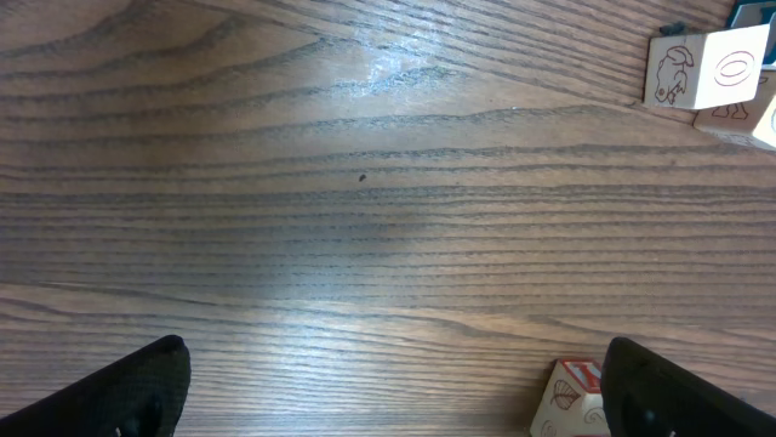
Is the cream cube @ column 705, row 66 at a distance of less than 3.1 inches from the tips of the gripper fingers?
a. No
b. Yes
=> a
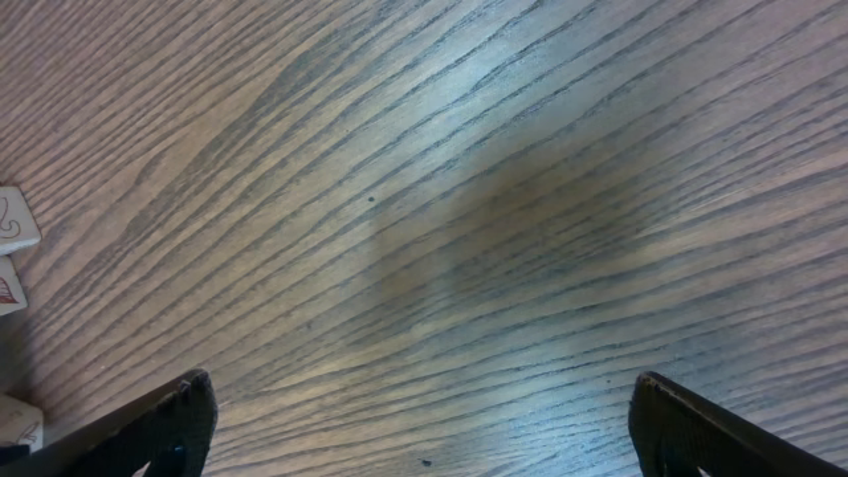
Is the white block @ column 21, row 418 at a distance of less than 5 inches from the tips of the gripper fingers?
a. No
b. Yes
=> a
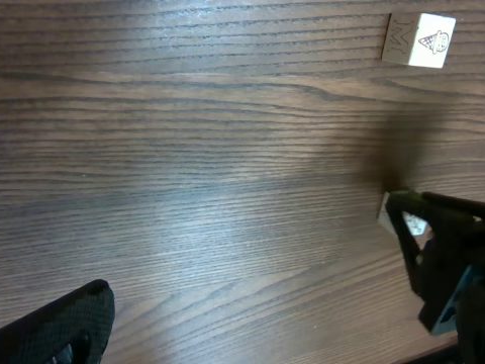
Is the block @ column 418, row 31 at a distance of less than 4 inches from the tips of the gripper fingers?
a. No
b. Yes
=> a
